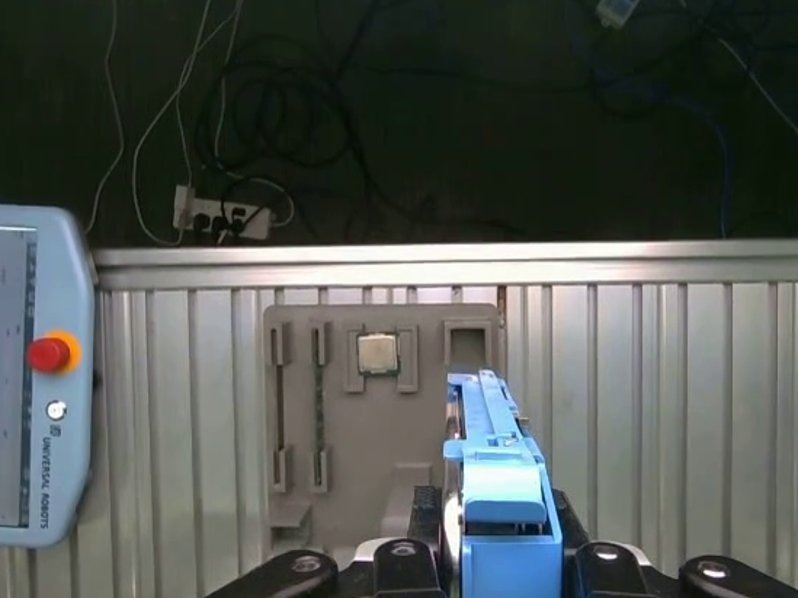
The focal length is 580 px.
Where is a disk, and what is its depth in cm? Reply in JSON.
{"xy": [503, 521], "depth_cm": 12.0}
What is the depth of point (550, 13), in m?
1.306
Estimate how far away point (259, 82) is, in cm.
133.2
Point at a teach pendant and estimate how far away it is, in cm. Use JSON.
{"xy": [16, 377], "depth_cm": 49.1}
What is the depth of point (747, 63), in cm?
130.9
